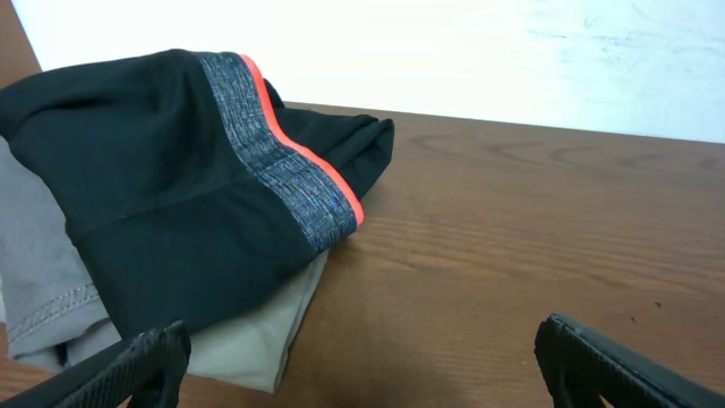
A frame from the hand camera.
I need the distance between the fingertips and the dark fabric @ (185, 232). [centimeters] 13.7cm
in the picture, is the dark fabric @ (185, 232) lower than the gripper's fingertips no
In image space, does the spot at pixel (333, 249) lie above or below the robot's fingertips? above
